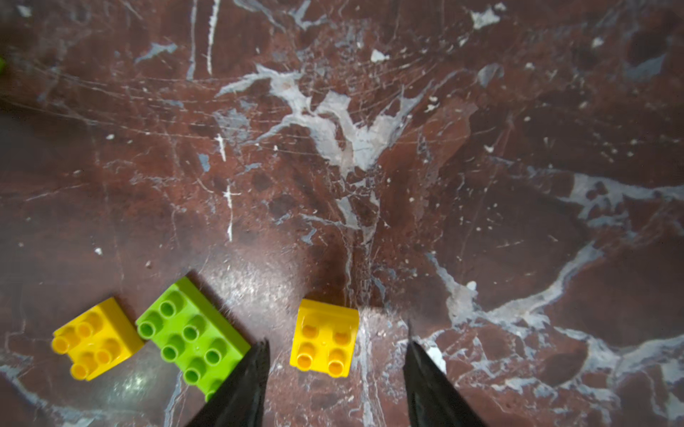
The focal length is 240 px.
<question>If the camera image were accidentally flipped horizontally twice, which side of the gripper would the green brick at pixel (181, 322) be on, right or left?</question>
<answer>Left</answer>
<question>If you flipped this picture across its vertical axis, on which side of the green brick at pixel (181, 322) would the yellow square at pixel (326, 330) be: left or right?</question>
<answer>Left</answer>
